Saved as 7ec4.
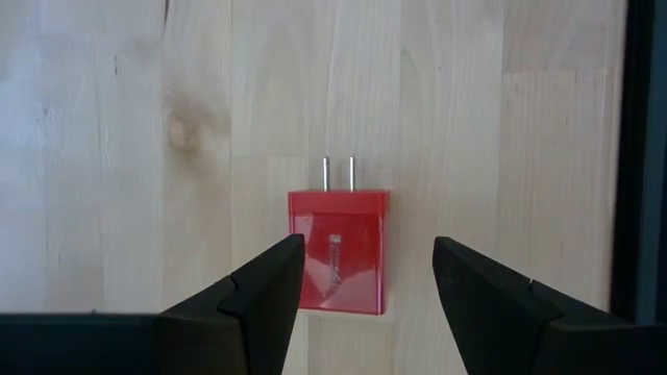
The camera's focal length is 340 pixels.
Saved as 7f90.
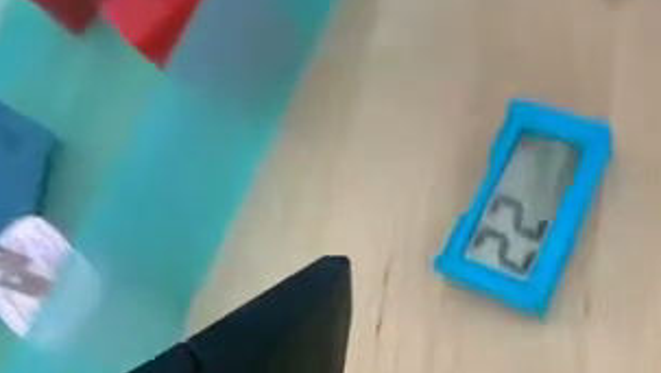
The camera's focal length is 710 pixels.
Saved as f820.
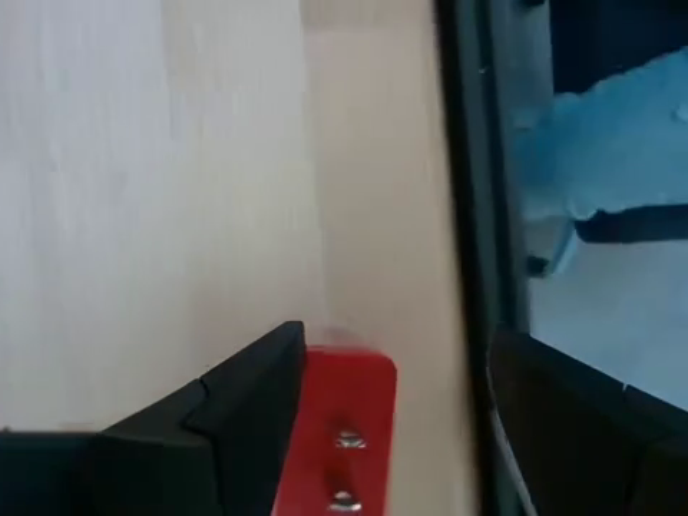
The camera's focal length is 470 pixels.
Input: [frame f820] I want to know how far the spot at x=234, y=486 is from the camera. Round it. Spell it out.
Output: six centimetres
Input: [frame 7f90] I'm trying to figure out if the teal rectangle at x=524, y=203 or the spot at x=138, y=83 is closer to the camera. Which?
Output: the teal rectangle at x=524, y=203
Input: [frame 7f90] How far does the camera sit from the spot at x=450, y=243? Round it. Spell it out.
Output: twenty-two centimetres
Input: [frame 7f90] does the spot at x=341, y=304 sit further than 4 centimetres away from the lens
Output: yes
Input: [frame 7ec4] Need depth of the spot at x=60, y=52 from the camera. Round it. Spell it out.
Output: twenty-two centimetres
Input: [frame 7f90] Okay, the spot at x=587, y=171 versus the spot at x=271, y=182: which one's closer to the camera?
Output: the spot at x=587, y=171
